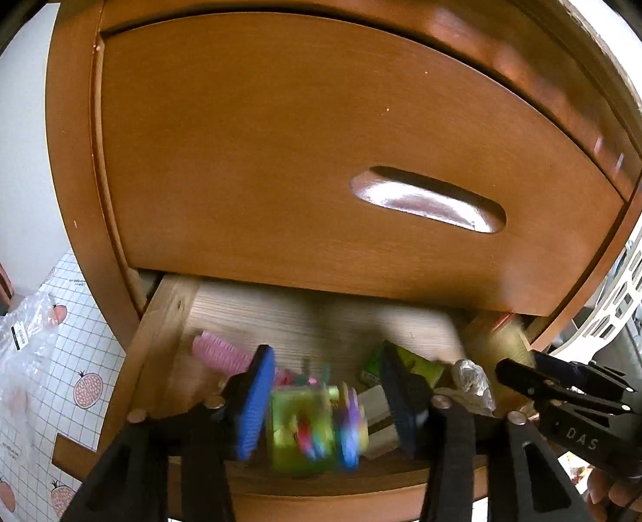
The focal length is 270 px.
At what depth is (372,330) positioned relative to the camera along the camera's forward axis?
279mm

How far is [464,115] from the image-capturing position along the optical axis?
0.099 m

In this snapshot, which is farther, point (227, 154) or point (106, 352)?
point (106, 352)

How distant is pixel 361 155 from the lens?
0.115 metres

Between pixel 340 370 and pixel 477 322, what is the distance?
0.195m

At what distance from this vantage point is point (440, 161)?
0.115m

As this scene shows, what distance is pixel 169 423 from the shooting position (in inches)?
2.44

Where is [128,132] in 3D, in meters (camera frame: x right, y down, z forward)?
(-0.096, -0.067, 0.097)

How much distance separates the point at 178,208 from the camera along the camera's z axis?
12.8 cm

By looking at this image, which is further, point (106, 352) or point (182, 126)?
point (106, 352)

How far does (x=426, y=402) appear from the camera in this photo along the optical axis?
0.068 metres

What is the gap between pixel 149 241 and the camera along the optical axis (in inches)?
5.47

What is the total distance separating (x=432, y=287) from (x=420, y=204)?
0.063 metres

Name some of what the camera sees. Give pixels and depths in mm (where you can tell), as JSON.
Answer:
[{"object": "colourful plastic toy", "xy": [327, 424]}, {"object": "pink roller", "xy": [218, 354], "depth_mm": 196}, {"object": "white rack", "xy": [621, 289]}, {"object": "plastic bag", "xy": [14, 333]}, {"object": "foil ball", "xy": [470, 376], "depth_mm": 212}]

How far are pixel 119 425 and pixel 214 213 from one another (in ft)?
0.435

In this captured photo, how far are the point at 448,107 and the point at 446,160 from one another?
1.08 inches

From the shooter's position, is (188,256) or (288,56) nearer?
(288,56)

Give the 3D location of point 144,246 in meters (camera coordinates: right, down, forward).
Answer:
(-0.111, -0.011, 0.140)
